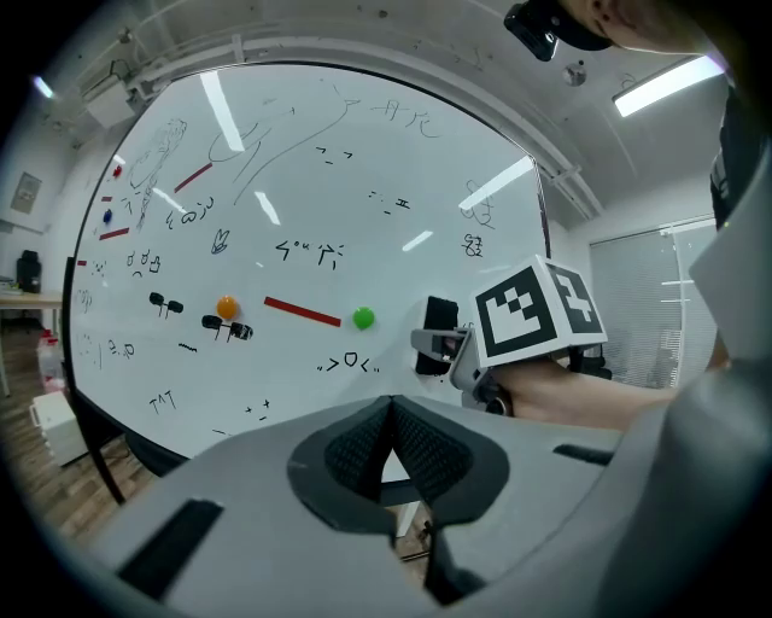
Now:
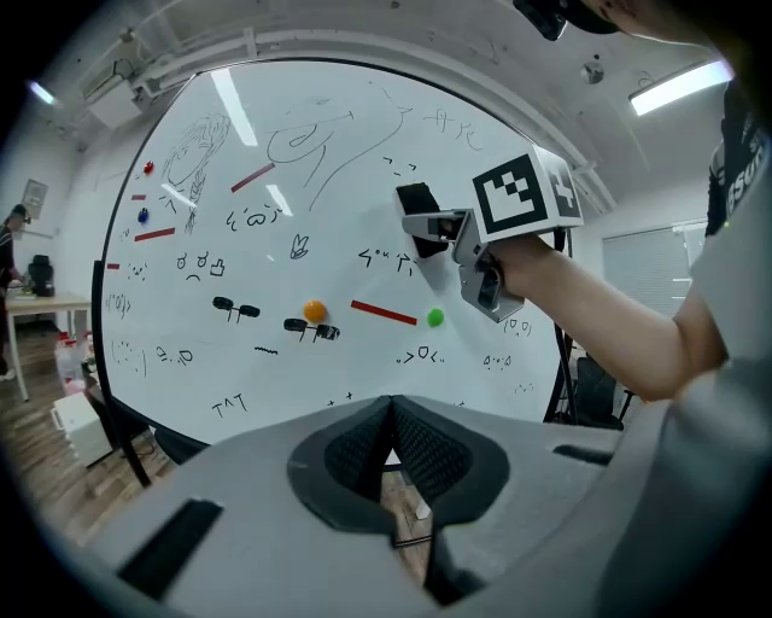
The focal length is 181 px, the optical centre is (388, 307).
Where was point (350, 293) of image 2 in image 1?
[265, 289]
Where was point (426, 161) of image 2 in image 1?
[366, 149]
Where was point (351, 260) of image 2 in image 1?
[269, 253]
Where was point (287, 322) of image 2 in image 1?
[205, 319]
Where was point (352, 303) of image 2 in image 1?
[266, 300]
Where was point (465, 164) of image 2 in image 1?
[414, 151]
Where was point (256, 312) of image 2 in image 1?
[180, 307]
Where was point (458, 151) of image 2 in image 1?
[407, 138]
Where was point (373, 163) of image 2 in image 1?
[304, 154]
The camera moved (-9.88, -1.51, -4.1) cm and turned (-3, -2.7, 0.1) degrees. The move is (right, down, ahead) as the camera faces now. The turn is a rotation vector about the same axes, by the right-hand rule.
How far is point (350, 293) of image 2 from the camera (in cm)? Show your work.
In image 1: (265, 289)
Lens distortion: too large to triangulate
Depth ≈ 26.1 cm
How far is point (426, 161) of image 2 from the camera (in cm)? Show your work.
In image 1: (366, 149)
Lens distortion: too large to triangulate
Depth ≈ 28.1 cm
